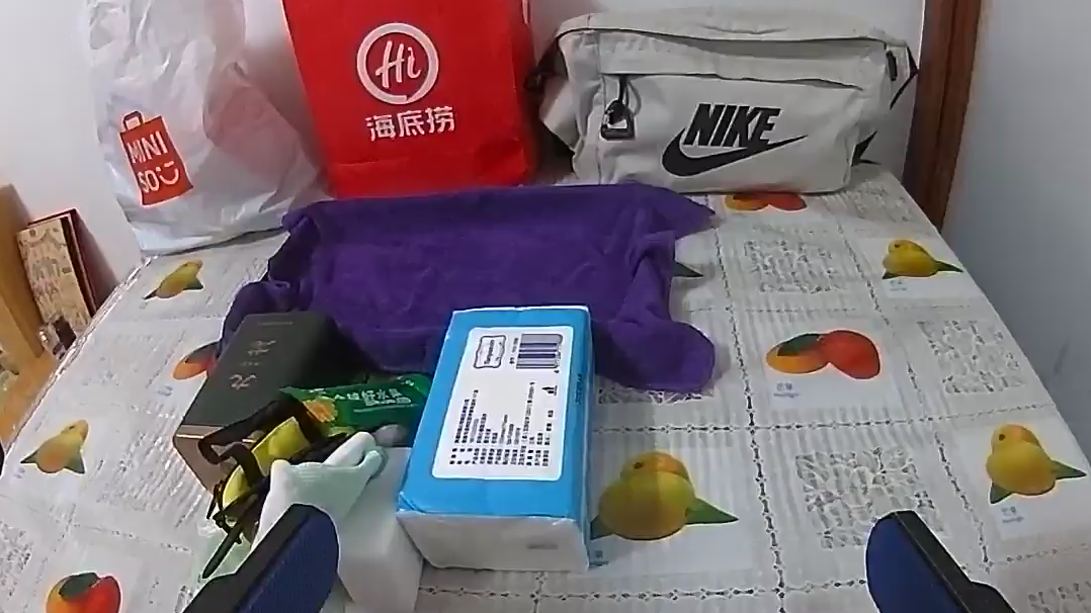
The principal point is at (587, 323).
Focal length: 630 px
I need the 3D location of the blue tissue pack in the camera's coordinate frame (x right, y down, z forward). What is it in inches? [-2.0, 2.8, 11.5]
